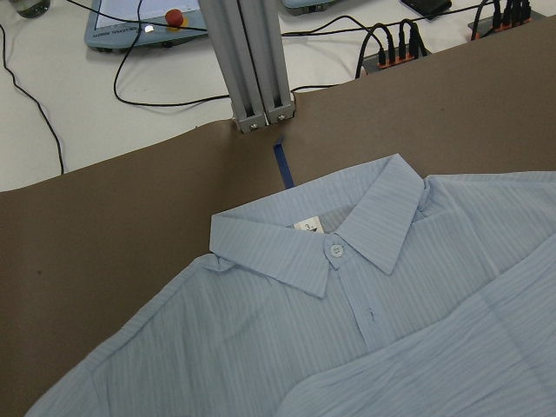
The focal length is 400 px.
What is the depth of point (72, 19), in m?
0.781
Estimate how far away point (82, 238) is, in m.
0.430
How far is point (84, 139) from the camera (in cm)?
63.5
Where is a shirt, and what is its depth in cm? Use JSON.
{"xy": [284, 304], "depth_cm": 36.9}
